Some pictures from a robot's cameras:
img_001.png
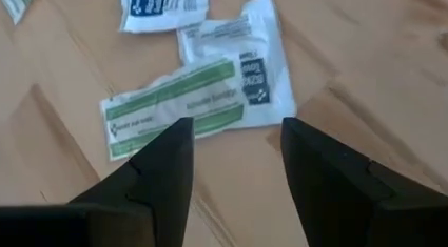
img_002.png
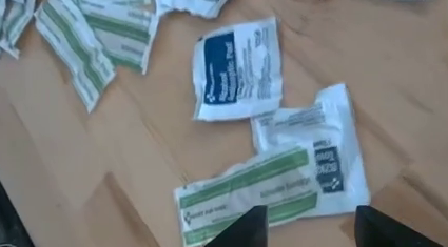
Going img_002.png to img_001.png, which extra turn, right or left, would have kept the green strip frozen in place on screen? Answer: Left
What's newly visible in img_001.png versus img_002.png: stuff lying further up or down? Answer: Down
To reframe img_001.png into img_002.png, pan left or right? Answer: Left
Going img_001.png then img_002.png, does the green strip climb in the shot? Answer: No
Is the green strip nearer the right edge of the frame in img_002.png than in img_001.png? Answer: Yes
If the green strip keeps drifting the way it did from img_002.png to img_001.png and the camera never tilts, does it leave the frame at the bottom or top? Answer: Top
